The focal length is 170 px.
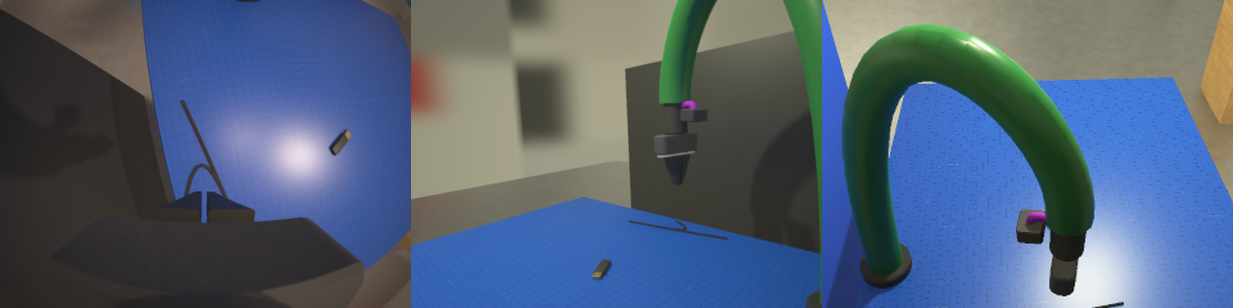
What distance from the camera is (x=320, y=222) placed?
0.237m

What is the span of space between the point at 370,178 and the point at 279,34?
0.315 metres

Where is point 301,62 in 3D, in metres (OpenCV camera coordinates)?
(0.148, -0.142, 0.213)

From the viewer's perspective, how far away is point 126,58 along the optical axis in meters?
0.885

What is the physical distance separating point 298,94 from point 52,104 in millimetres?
455

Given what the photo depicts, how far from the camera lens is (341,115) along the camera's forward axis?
219mm

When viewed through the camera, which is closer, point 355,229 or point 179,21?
point 179,21

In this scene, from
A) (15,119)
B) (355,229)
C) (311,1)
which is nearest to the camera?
(15,119)

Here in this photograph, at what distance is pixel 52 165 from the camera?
238 mm

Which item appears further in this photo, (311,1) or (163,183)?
(163,183)

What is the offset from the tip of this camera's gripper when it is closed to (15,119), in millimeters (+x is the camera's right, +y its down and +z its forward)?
(-310, -92, 23)

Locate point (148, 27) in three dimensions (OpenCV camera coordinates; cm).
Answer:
(-8.8, -19.7, 20.9)

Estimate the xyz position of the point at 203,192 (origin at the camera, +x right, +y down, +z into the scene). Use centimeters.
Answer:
(-0.2, 5.3, 23.2)

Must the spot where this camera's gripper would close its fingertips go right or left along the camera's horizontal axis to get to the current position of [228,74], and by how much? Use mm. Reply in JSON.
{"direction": "right", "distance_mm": 32}

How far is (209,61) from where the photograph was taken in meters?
0.215

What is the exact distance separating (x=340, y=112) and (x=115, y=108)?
0.646 m

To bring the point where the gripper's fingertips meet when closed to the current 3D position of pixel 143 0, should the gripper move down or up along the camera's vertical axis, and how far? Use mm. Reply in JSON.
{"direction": "up", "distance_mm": 302}

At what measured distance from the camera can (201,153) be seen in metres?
0.227

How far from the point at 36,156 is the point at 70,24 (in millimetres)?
1520

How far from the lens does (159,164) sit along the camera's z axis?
0.943m

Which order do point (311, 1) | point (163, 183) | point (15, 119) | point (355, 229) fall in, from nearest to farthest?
point (15, 119) < point (311, 1) < point (355, 229) < point (163, 183)

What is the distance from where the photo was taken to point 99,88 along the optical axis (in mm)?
447

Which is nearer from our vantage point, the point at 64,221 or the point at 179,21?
the point at 179,21

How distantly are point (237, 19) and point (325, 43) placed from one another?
0.162 metres

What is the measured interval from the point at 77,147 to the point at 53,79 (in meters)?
0.171

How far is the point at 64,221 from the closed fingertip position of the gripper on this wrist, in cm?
30.3

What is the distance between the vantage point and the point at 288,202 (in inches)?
9.17
